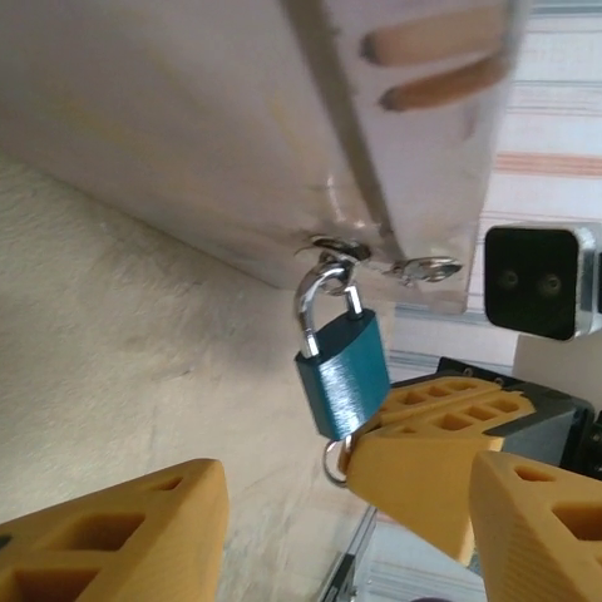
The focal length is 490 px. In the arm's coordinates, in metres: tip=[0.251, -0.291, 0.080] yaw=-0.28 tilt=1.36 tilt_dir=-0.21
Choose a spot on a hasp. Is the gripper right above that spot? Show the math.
Hasp: at (335, 248)
Spot straight below the gripper: (53, 427)
Gap right in the image ≈ 0.039 m
Gap up in the image ≈ 0.033 m
Image right, in the arm's axes = (cos(yaw), sin(yaw)) = (cos(-0.28), sin(-0.28)) = (0.961, -0.276)
Image up, in the arm's axes = (-sin(yaw), cos(yaw)) = (0.276, 0.961)
Move = gap right · image right + gap up · image up = 0.039 · (0.961, -0.276) + 0.033 · (0.276, 0.961) = (0.047, 0.021) m
New position = tip + move = (0.251, -0.291) + (0.047, 0.021) = (0.298, -0.270) m
Distance to move = √(0.047² + 0.021²) = 0.051 m
Lined up (within 0.02 m)? 0.051 ≥ 0.02, so no
